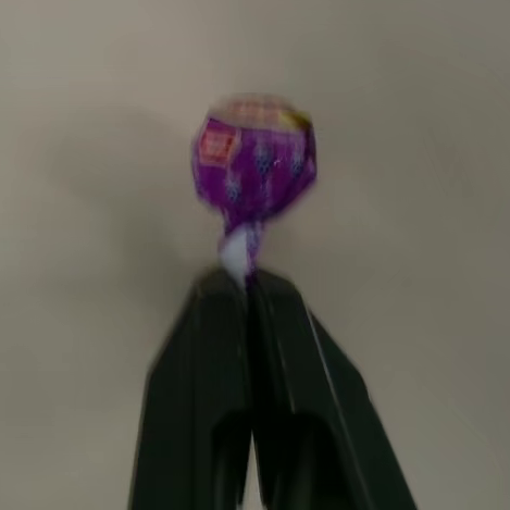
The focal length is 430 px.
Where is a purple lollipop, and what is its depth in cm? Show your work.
Position in the image: (253, 168)
Edges: (197, 136), (292, 203)
Span in the image = √((292 − 197)² + (203 − 136)²) = 116 px
Actual span ≈ 2.6 cm
Distance from the camera = focal length × actual span ÷ span in the image = 430 × 2.6 ÷ 116 = 9.6 cm
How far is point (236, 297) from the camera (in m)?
0.075
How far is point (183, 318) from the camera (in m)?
0.072
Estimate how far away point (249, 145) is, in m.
0.090
